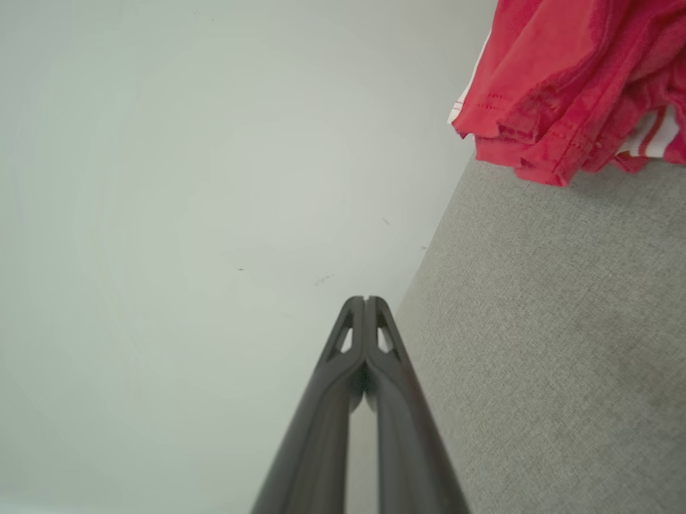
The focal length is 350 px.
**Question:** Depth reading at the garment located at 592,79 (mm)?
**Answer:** 106 millimetres

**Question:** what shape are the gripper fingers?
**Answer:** They're long and taper to a narrow tip.

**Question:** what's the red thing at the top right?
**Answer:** a folded piece of clothing or cloth

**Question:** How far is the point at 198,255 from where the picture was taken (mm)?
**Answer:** 388 millimetres

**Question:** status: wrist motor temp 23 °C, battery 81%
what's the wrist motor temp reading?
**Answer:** 23 °C

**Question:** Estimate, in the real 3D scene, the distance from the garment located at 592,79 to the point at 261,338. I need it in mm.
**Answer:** 394 millimetres

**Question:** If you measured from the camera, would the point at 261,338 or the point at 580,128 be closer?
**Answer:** the point at 580,128

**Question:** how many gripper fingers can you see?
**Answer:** There are two gripper fingers in view.

